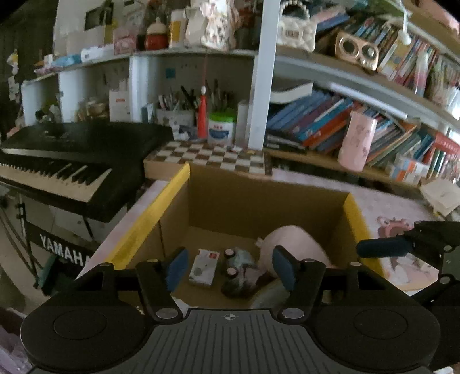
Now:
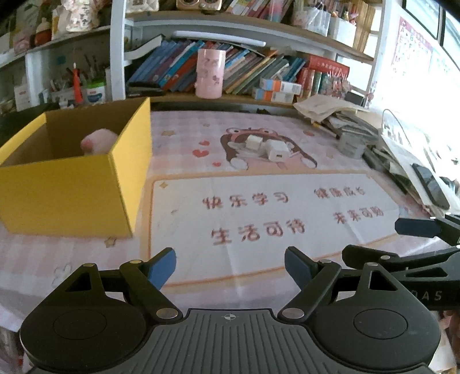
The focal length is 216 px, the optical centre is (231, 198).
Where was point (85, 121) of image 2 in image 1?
[256, 197]
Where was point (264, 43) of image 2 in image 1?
[405, 116]
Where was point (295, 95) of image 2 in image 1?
[421, 177]
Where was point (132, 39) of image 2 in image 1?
hidden
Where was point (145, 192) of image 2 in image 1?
hidden
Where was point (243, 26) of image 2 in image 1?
[388, 91]
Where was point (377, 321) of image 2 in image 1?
on the gripper
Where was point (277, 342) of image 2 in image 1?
on the gripper
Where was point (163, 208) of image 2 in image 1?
hidden
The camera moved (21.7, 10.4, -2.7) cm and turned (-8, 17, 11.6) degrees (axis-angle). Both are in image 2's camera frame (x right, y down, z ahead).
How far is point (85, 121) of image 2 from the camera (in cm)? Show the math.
Same point in image 1: (256, 197)
Lens distortion: too large to triangulate
Depth by eye ~ 31.7 cm
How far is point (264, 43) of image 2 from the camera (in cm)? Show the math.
Same point in image 1: (405, 116)
Lens distortion: too large to triangulate
Depth by eye ~ 58.6 cm
